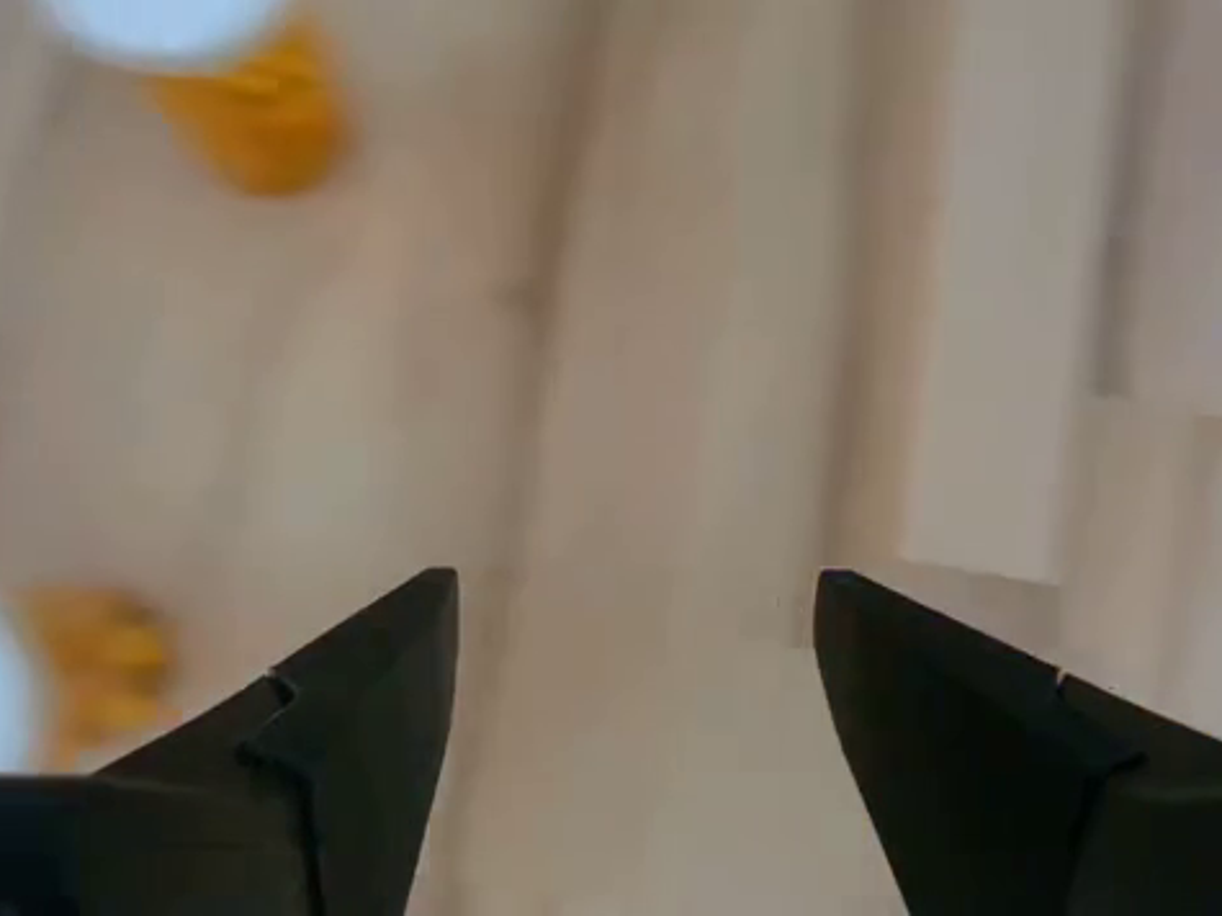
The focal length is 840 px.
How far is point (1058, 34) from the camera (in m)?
0.222
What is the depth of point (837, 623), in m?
0.098
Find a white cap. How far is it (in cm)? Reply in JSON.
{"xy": [147, 29], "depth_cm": 14.7}
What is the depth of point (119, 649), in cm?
18.8
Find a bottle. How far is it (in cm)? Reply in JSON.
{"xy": [222, 45], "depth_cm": 14.8}
